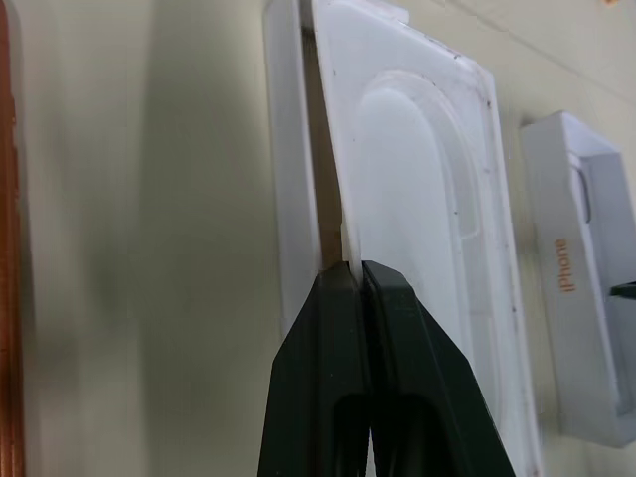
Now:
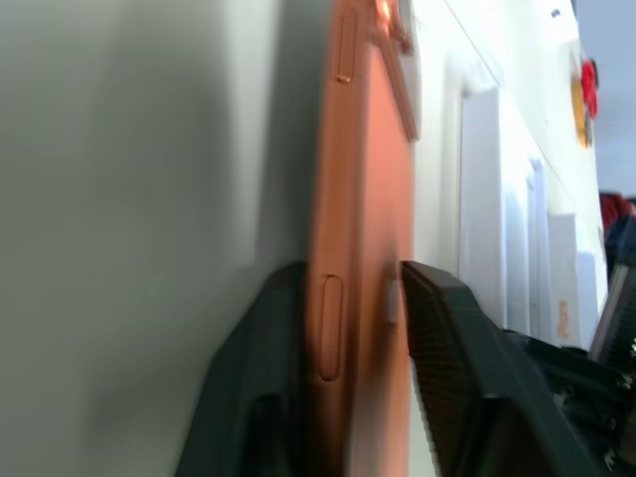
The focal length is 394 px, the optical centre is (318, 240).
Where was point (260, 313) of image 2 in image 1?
on the gripper
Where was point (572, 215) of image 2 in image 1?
[559, 109]
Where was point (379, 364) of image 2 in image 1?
on the gripper
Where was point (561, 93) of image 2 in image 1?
out of view
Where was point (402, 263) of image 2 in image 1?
on the gripper
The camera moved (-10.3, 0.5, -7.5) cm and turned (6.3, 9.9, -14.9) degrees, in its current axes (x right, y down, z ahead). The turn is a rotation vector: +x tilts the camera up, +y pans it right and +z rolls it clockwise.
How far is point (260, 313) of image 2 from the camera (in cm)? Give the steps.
In image 1: it moves with the camera, so can't triangulate
Depth ~ 6.8 cm
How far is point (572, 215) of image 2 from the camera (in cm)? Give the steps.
In image 1: (559, 109)
Lens distortion: small
Corrected for the turn = (559, 109) rotated by (-6.3, -9.9, 14.9) degrees = (487, 215)
Shift in x = 487 - 572 = -85 px
Pixels from centre = 487 - 318 = 169 px
Depth = (focal length * move right - pixels from centre * move ahead) / shift = (394 * (-10.3) - 169 * (-7.5)) / (-85) = (-4058.2 - (-1267.5)) / (-85) = -2790.7 / (-85) = 32.8 cm
